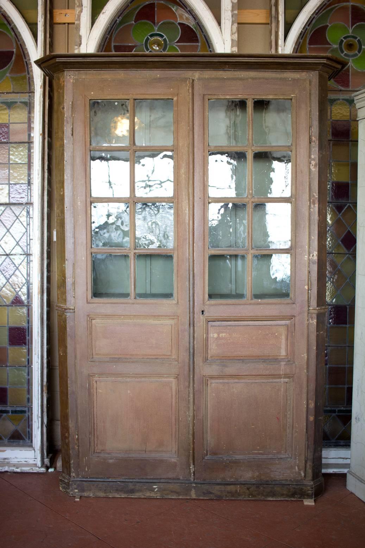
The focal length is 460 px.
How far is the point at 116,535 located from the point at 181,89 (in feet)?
8.09

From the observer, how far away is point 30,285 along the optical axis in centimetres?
331

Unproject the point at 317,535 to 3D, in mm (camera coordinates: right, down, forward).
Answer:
(710, 1374, 2439)

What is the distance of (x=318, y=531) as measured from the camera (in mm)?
2475

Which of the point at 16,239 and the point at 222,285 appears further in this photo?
the point at 16,239

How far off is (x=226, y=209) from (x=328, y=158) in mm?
989

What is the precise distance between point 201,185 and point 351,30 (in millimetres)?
1701

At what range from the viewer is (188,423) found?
9.05 ft

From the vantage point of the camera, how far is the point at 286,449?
2766 mm

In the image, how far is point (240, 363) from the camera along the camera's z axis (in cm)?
276

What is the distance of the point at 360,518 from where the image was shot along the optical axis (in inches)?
102

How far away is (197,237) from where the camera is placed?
2713 millimetres

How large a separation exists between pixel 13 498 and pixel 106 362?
3.30 ft

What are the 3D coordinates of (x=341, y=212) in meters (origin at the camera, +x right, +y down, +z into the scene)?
(1.11, -0.43, 3.25)

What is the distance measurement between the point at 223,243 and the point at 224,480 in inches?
55.6

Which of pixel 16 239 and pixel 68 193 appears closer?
pixel 68 193

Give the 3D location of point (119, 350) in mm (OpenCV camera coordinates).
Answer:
(-374, 459, 2775)

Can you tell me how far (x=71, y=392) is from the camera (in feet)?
9.12

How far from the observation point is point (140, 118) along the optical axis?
2736 millimetres

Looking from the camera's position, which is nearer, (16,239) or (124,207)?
(124,207)

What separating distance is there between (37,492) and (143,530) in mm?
810
